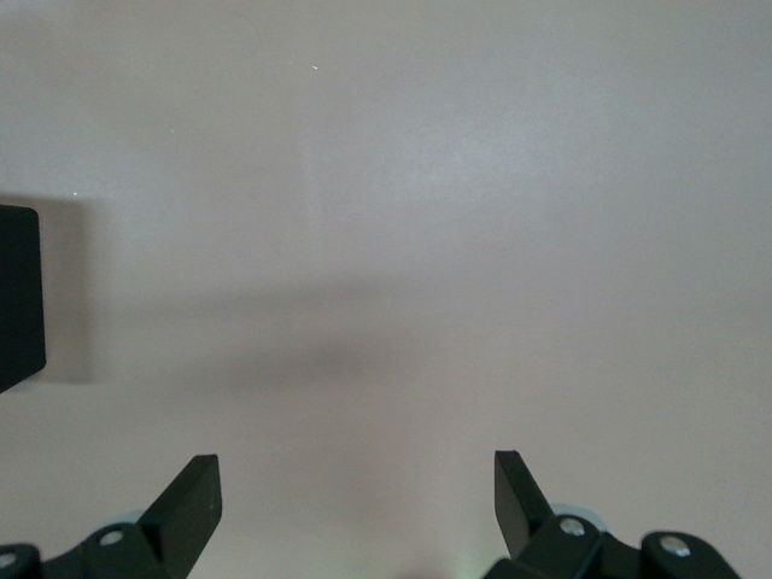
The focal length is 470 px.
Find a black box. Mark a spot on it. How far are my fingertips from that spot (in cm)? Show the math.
Where the fingertips would meet: at (358, 461), depth: about 16.4 cm
Black box: at (22, 332), depth: about 58.8 cm
Forward = object depth - fingertip depth = 58.8 - 16.4 = 42.4 cm
Right of the fingertips: about -45.6 cm
Down from the fingertips: about -0.8 cm
Distance = sqrt(forward^2 + right^2 + down^2) = sqrt(42.4^2 + (-45.6)^2 + (-0.8)^2) = 62.3 cm
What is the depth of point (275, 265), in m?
0.620
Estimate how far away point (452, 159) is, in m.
0.591
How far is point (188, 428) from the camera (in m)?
0.664
